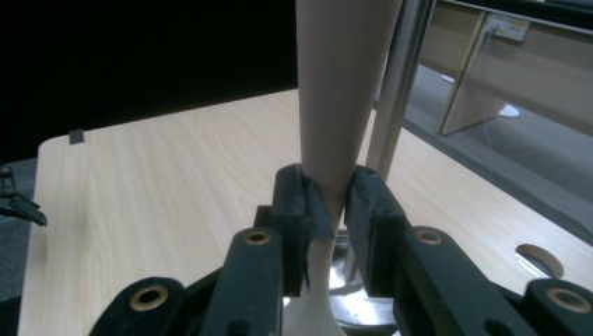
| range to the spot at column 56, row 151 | 48.3 cm. |
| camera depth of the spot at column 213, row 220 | 38.7 cm. |
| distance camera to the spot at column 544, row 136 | 199.3 cm. |
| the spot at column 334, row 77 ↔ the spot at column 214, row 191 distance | 38.6 cm. |
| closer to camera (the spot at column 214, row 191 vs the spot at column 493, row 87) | The spot at column 214, row 191. |
